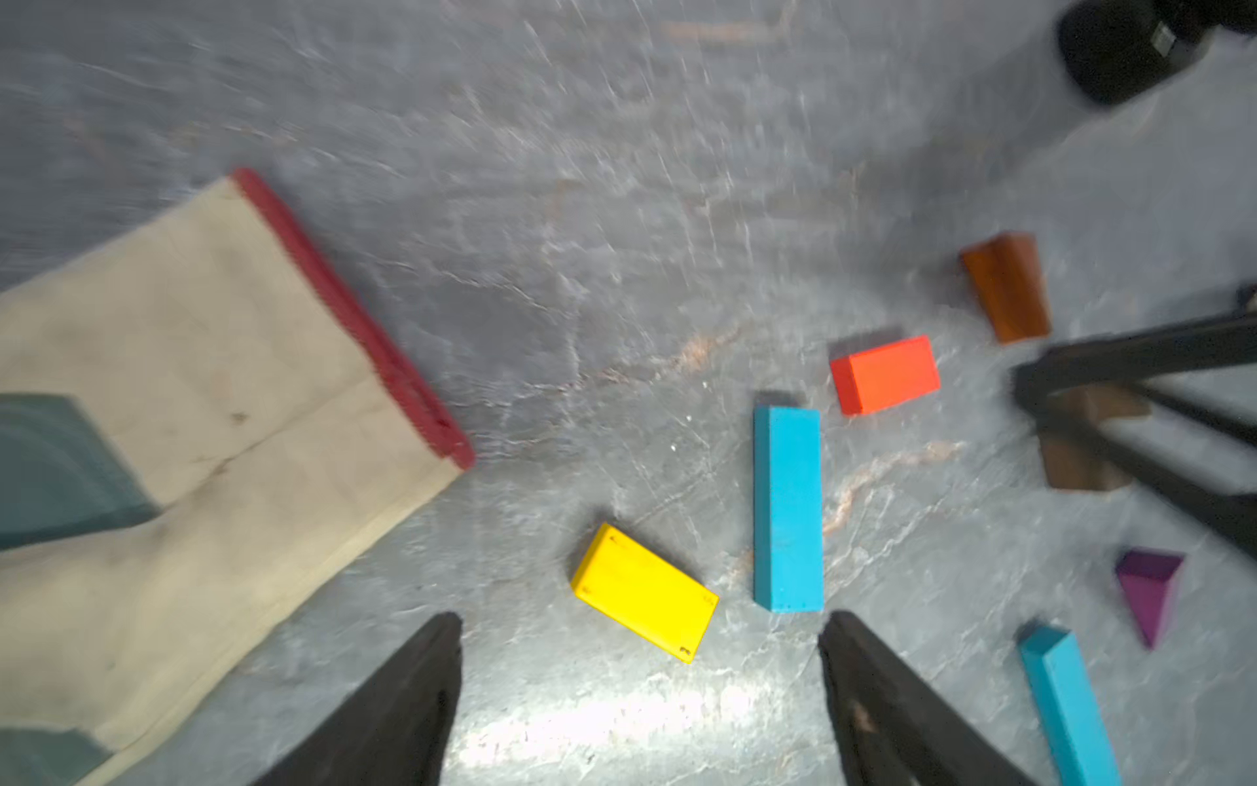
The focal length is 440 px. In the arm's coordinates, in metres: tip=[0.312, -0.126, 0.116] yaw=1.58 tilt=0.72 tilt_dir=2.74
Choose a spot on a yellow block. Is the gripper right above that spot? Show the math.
Yellow block: pixel (626, 582)
Spot straight below the gripper: (555, 556)
Offset right in the picture: about 0.028 m
Offset up in the picture: about -0.009 m
Picture right, in the arm's axes = (cos(yaw), sin(yaw)) = (cos(1.58), sin(1.58)) = (-0.009, 1.000)
Picture up, in the arm's axes = (-sin(yaw), cos(yaw)) = (-1.000, -0.009)
Move = offset right * picture right + offset up * picture up = 0.028 * (-0.009, 1.000) + (-0.009) * (-1.000, -0.009) = (0.009, 0.028) m
Target = tip + move = (0.312, -0.126) + (0.009, 0.028) = (0.321, -0.098) m
Distance to move = sqrt(0.009^2 + 0.028^2) = 0.029 m
Lined up (within 0.02 m)? 0.029 >= 0.02, so no
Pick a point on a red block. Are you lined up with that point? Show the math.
Red block: pixel (888, 374)
Spot straight below the gripper: (555, 556)
Offset right in the picture: about 0.174 m
Offset up in the picture: about 0.082 m
Picture right, in the arm's axes = (cos(yaw), sin(yaw)) = (cos(1.58), sin(1.58)) = (-0.009, 1.000)
Picture up, in the arm's axes = (-sin(yaw), cos(yaw)) = (-1.000, -0.009)
Move = offset right * picture right + offset up * picture up = 0.174 * (-0.009, 1.000) + 0.082 * (-1.000, -0.009) = (-0.084, 0.173) m
Target = tip + move = (0.312, -0.126) + (-0.084, 0.173) = (0.228, 0.047) m
Distance to move = sqrt((-0.084)^2 + 0.173^2) = 0.192 m
Lined up (within 0.02 m)? 0.192 >= 0.02, so no
